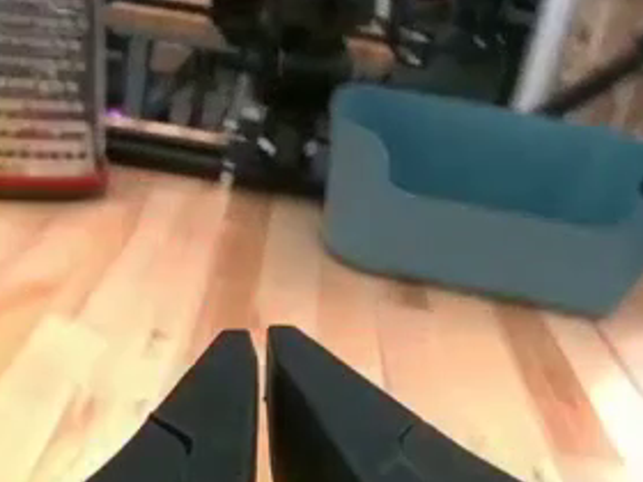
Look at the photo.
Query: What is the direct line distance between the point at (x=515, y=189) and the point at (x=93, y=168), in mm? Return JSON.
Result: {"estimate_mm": 404}
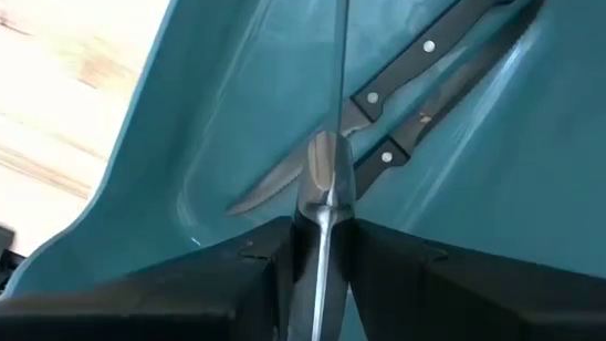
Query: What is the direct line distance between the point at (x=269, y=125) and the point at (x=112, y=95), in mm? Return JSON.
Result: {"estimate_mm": 102}
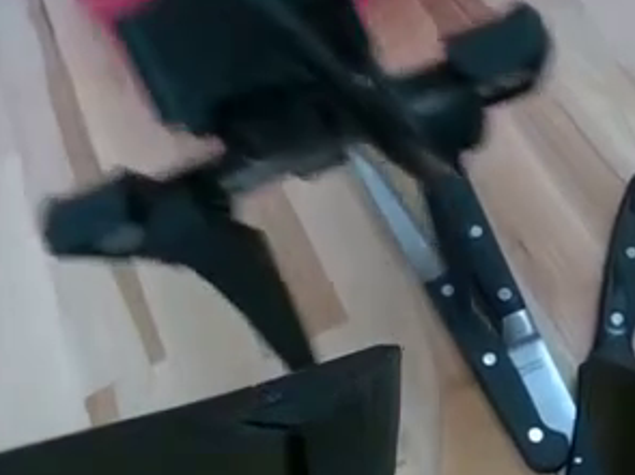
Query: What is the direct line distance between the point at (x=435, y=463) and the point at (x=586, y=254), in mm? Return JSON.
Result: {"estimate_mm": 130}
